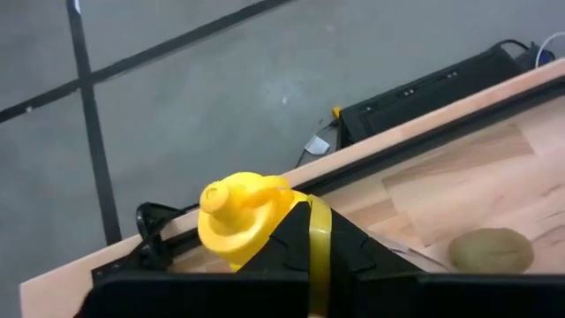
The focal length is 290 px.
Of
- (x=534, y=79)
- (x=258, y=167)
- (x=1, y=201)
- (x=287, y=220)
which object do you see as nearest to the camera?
(x=287, y=220)

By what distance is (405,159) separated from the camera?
33.9cm

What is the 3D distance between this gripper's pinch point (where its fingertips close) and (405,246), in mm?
252

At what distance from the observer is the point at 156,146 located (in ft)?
4.468

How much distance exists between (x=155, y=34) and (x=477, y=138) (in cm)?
166.1

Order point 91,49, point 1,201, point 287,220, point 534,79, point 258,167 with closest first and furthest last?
1. point 287,220
2. point 534,79
3. point 258,167
4. point 1,201
5. point 91,49

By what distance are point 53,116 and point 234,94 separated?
39.27 inches

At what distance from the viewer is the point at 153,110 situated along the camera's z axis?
1418 millimetres

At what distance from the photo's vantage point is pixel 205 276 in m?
0.035

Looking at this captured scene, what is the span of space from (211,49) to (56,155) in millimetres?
952

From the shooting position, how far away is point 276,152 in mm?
1269

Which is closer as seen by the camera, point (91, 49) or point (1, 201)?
point (1, 201)

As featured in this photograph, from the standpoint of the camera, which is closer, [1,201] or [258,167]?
[258,167]

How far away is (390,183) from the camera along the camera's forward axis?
1.104ft

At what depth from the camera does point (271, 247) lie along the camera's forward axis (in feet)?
0.225

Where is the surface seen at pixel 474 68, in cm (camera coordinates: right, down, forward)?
(49.5, -24.3, 73.9)

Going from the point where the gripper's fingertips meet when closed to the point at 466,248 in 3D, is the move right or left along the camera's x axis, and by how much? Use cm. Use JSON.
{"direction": "right", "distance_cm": 16.6}

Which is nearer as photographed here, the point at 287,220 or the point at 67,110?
the point at 287,220

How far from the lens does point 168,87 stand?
4.731 ft

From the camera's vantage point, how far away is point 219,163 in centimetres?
129.3

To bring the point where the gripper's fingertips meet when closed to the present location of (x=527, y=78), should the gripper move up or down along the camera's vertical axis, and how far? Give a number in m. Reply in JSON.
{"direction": "up", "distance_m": 0.119}

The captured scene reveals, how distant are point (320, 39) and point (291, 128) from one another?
1.597 ft

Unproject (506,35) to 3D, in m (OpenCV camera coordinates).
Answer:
(0.967, -0.549, 1.236)

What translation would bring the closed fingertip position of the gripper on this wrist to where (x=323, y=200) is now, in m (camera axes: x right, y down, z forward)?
(0.036, 0.027, 0.232)

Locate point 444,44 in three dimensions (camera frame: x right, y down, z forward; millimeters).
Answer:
(722, -529, 1283)

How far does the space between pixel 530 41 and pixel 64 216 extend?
2.229 meters

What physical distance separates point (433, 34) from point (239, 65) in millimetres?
922
